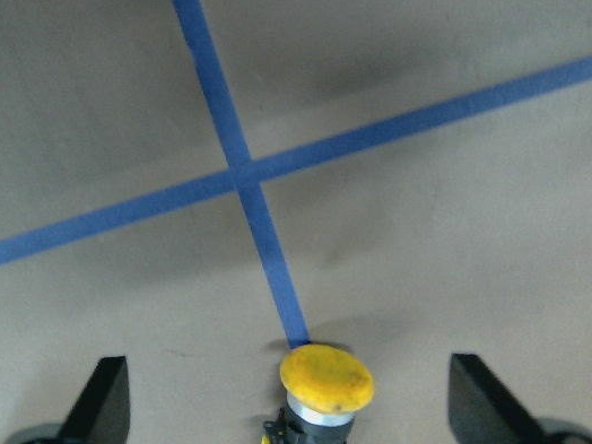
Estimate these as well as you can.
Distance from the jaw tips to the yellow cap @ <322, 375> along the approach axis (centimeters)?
4.2

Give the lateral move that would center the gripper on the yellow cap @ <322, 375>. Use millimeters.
right by 15

